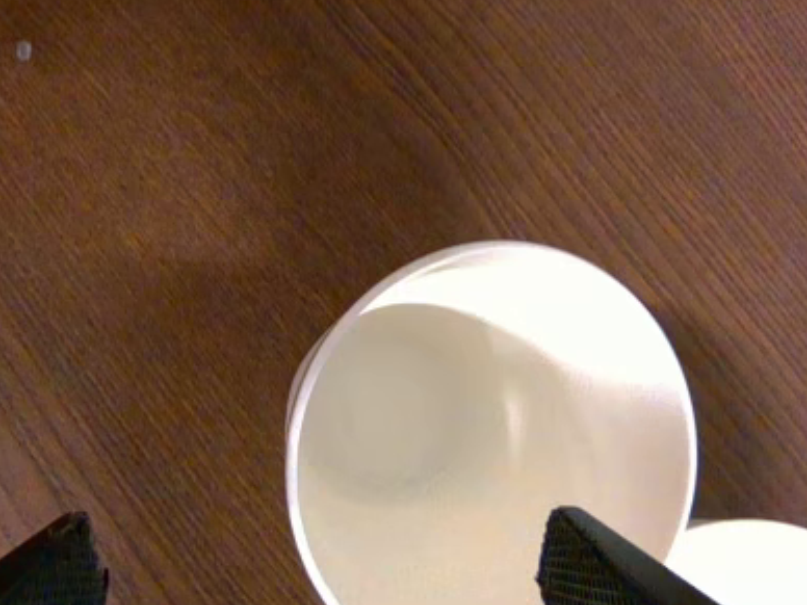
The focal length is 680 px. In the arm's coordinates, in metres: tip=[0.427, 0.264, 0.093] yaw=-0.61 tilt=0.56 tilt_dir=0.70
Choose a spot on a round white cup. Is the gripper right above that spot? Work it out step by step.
Round white cup: pixel (489, 402)
Spot straight below the gripper: (267, 454)
Offset right in the picture ≈ 0.062 m
Offset up in the picture ≈ 0.016 m
Picture right, in the arm's axes = (cos(yaw), sin(yaw)) = (cos(-0.61), sin(-0.61)) = (0.820, -0.573)
Picture up, in the arm's axes = (-sin(yaw), cos(yaw)) = (0.573, 0.820)
Move = offset right * picture right + offset up * picture up = 0.062 * (0.820, -0.573) + 0.016 * (0.573, 0.820) = (0.060, -0.022) m
New position = tip + move = (0.427, 0.264) + (0.060, -0.022) = (0.487, 0.242) m
Distance to move = sqrt(0.060^2 + (-0.022)^2) = 0.064 m
Lined up (within 0.02 m)? 0.064 >= 0.02, so no
